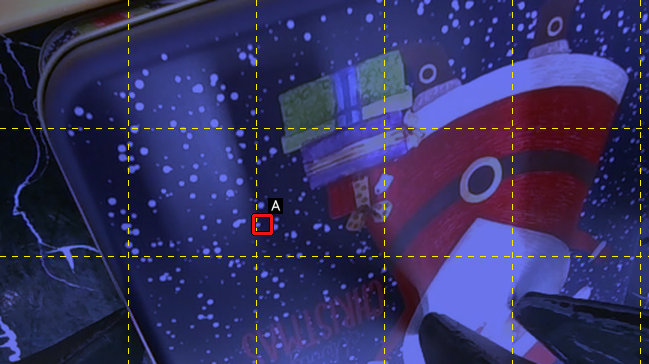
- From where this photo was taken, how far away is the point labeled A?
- The camera sees the point labeled A at a depth of 11.7 centimetres.
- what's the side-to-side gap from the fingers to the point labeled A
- The TCP must translate sideways to align with the point labeled A, by 0.4 centimetres to the left.
